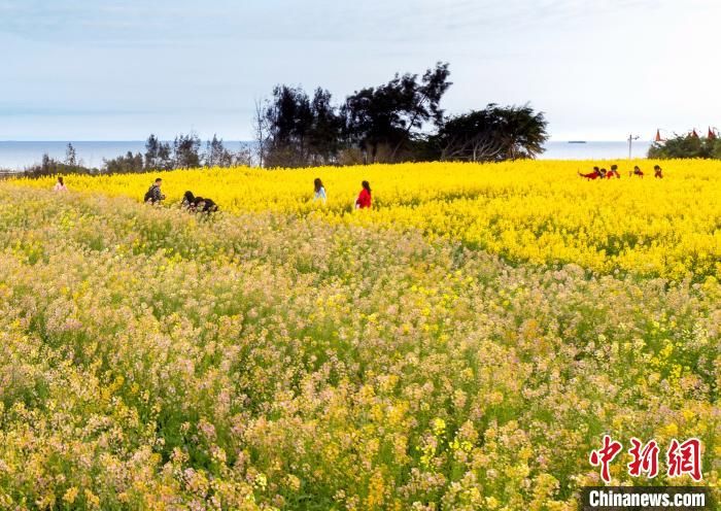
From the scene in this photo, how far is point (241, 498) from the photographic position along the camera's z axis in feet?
11.7

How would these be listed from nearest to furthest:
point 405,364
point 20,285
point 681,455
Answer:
point 681,455, point 405,364, point 20,285

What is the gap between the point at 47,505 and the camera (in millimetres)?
4059

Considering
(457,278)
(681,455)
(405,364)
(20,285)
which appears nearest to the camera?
(681,455)

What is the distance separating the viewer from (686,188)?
22.0m

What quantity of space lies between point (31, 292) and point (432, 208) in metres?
12.5

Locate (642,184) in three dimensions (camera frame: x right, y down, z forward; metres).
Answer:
(9.56, -2.39, 22.73)

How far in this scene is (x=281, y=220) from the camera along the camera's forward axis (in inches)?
636

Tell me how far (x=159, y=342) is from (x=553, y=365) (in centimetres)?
375

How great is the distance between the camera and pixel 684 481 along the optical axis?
362cm

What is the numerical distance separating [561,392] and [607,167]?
30154 mm

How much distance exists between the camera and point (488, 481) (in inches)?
154

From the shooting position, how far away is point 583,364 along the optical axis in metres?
6.23

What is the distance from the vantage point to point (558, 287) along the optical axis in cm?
988

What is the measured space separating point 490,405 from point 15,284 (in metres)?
5.59

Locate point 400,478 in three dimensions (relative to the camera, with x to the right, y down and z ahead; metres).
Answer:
(0.25, 1.38, 4.14)

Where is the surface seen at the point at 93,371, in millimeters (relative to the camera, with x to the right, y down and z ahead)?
(-2219, 962, 5562)

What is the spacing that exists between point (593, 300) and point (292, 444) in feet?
18.5

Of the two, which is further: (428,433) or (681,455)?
(428,433)

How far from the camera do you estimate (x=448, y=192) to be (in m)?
22.8

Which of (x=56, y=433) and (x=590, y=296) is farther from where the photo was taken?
(x=590, y=296)

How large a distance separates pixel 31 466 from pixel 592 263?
10.3 meters

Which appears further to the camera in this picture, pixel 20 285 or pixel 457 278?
pixel 457 278
